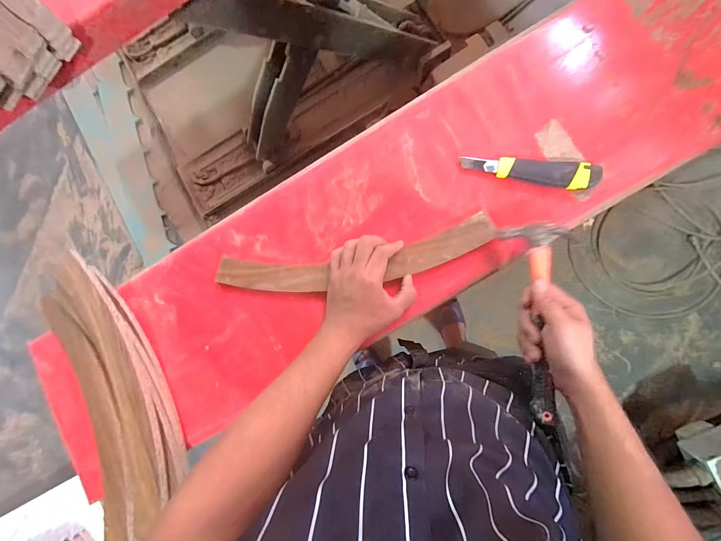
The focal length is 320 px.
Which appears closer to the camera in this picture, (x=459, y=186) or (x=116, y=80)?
(x=459, y=186)

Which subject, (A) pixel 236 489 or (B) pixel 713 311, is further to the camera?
(B) pixel 713 311

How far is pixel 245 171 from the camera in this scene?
61.39 inches

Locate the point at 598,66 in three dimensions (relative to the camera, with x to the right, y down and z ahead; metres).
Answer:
(0.369, -0.316, 0.490)

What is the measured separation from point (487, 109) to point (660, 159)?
10.28 inches

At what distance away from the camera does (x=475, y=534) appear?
230 millimetres

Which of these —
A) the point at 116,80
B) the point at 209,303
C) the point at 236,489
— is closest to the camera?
the point at 236,489

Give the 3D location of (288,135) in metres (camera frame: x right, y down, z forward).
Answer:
(-0.336, -0.625, 1.467)

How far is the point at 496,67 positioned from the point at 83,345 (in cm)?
81.8

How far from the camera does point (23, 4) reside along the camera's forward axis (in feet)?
1.803

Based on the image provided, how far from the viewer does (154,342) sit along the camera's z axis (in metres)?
0.534

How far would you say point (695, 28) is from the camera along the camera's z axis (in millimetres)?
468

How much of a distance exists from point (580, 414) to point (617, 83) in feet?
1.599

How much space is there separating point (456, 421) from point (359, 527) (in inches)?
6.77

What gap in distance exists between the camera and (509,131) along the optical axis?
19.34 inches

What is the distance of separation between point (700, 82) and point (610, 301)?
3.546 feet

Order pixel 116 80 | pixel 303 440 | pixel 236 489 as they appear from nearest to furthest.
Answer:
pixel 236 489, pixel 303 440, pixel 116 80

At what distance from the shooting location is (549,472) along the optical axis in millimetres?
339

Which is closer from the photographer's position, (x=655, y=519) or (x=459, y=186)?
(x=655, y=519)

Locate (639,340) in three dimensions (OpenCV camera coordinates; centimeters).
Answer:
(113.4, 28.6, 128.6)

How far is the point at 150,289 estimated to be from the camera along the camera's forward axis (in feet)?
1.811

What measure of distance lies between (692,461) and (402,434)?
1.340 metres

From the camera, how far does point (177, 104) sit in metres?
1.605
